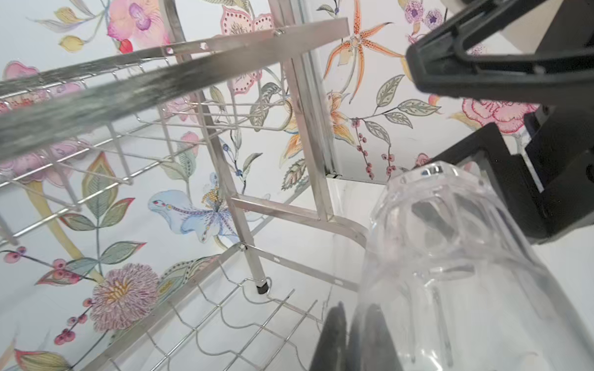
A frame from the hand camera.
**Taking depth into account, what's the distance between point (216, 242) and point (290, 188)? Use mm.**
202mm

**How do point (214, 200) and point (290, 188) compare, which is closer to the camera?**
Point (214, 200)

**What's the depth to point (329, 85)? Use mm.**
750mm

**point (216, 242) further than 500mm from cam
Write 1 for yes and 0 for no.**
1

